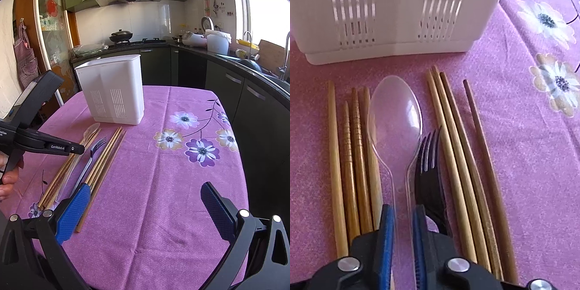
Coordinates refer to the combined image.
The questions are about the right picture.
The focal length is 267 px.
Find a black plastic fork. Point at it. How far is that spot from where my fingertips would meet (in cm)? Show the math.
Where the fingertips would meet: at (401, 218), depth ~ 13.1 cm
Black plastic fork: at (429, 174), depth ~ 16.1 cm
Ahead = object depth - fingertip depth = 16.1 - 13.1 = 3.0 cm
Right of the fingertips ~ 1.7 cm
Down from the fingertips ~ -1.9 cm
Distance = sqrt(ahead**2 + right**2 + down**2) = sqrt(3.0**2 + 1.7**2 + (-1.9)**2) = 3.9 cm
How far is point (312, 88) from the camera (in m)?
0.180
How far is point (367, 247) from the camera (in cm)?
9.3
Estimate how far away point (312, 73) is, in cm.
18.5
